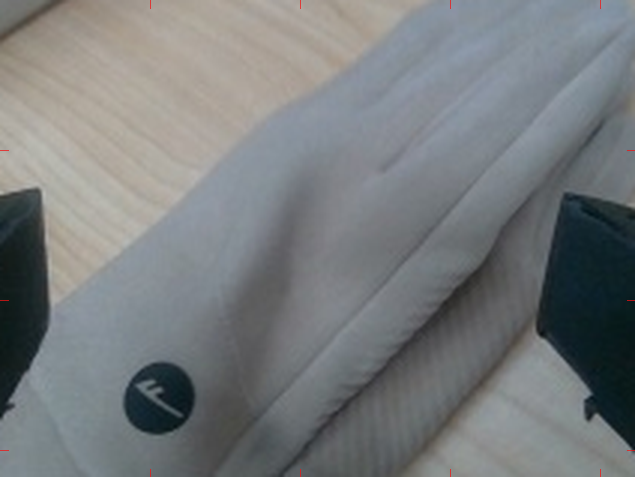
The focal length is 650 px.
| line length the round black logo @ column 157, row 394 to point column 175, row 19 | 7.2 inches. |
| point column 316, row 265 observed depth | 6.4 inches. |
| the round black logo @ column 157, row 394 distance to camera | 5.5 inches. |
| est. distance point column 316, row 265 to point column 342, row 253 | 0.3 inches. |
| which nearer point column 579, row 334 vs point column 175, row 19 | Point column 579, row 334. |
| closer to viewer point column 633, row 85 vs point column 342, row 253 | Point column 342, row 253. |
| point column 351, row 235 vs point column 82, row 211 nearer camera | Point column 351, row 235. |
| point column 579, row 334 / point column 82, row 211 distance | 6.5 inches. |
